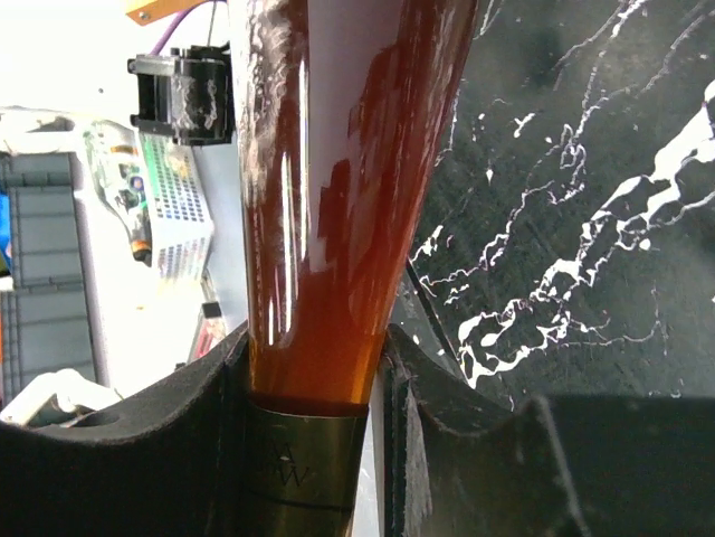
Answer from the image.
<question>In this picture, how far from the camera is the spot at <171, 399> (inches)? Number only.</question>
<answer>3.2</answer>
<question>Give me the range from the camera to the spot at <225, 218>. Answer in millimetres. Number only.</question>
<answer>773</answer>
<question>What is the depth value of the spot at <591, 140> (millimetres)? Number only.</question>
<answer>233</answer>
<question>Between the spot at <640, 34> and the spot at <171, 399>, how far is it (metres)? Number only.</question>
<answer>0.233</answer>
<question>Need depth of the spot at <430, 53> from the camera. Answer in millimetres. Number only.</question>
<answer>102</answer>
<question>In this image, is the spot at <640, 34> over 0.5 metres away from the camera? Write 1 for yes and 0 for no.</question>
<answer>0</answer>
